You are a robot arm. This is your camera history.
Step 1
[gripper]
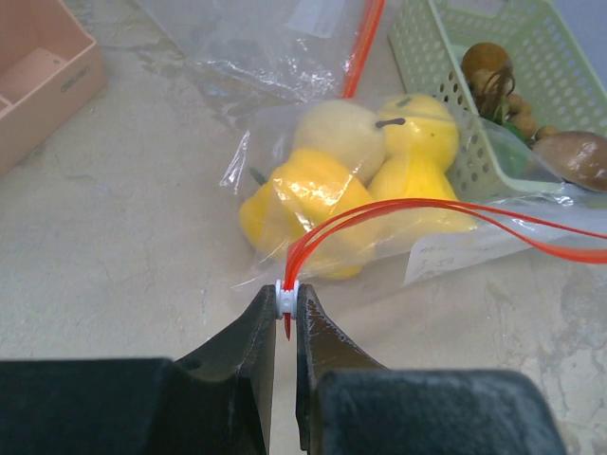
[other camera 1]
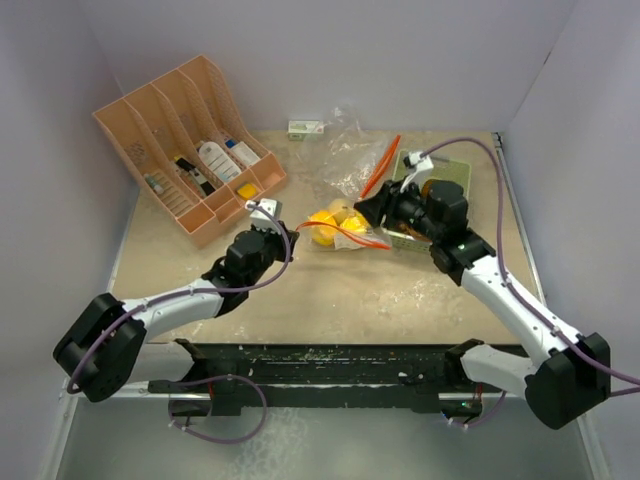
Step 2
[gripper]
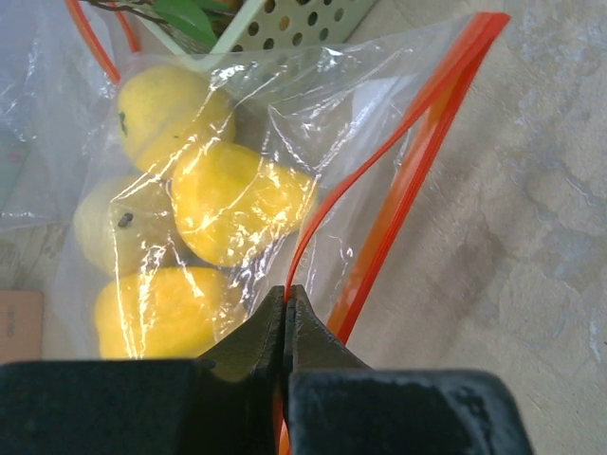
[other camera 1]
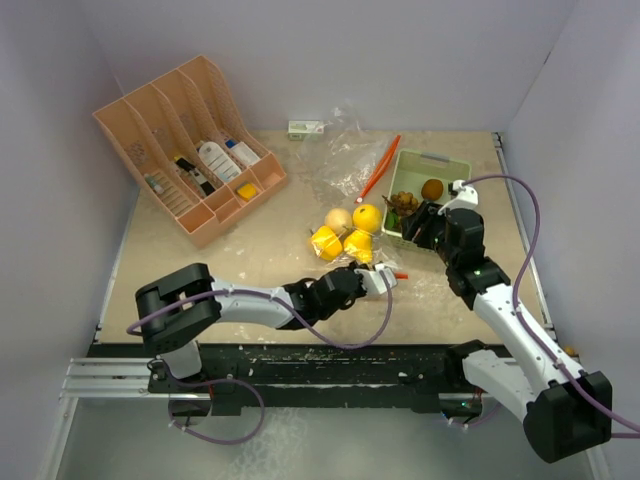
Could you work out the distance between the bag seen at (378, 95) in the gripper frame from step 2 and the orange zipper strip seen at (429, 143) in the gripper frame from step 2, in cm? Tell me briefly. About 9.5 cm, straight-line.
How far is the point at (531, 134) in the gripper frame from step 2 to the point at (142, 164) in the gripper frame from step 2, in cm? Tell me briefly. They're about 21.9 cm apart.
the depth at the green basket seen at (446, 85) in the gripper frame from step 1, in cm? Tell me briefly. 35.2 cm, roughly.
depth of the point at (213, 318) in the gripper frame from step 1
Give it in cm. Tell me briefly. The depth is 26.0 cm.
